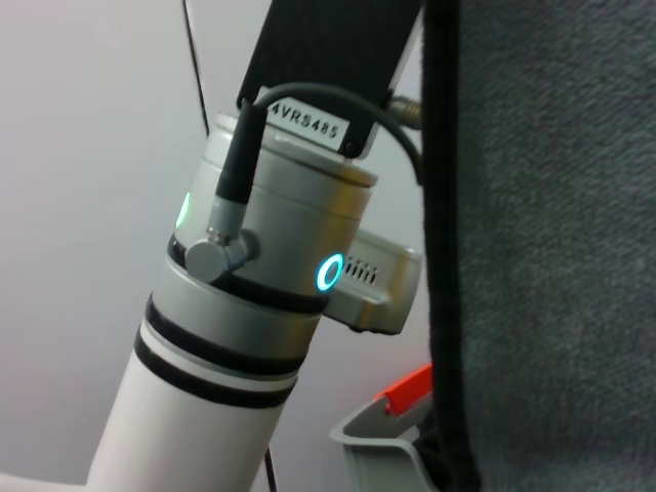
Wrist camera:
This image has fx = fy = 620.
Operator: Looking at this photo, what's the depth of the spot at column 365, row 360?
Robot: The depth is 0.665 m.
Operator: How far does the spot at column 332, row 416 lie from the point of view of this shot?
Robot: About 0.657 m.
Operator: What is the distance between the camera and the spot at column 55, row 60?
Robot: Somewhere near 0.615 m.
